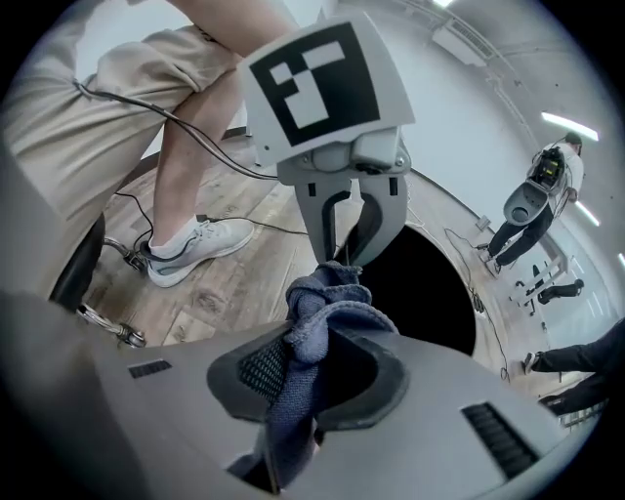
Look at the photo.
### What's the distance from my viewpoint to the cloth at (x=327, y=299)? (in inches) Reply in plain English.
From where the picture was taken, the cloth at (x=327, y=299) is about 4.2 inches away.

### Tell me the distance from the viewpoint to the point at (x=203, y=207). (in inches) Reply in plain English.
The point at (x=203, y=207) sits 18.6 inches from the camera.

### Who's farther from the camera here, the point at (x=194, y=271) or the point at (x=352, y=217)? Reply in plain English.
Checking the point at (x=194, y=271) against the point at (x=352, y=217), the farther from the camera turns out to be the point at (x=352, y=217).

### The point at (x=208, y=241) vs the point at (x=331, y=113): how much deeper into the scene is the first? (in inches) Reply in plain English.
The front-to-back separation from the point at (x=331, y=113) back to the point at (x=208, y=241) is 9.7 inches.

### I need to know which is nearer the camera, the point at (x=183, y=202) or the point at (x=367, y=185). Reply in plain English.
Of the point at (x=183, y=202) and the point at (x=367, y=185), the camera is closer to the point at (x=367, y=185).

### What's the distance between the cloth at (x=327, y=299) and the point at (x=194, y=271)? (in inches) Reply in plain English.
A straight line from the cloth at (x=327, y=299) to the point at (x=194, y=271) would be 15.0 inches long.

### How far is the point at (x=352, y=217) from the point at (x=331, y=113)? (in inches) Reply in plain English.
The Euclidean distance from the point at (x=352, y=217) to the point at (x=331, y=113) measures 25.3 inches.

